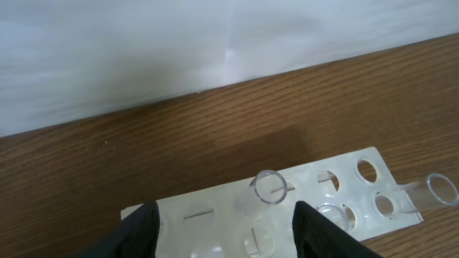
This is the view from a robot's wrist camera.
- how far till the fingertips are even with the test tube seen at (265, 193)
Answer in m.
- 0.042 metres
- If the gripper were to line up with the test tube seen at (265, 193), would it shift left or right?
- right
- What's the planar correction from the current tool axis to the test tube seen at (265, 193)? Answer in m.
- right by 0.023 metres; down by 0.025 metres
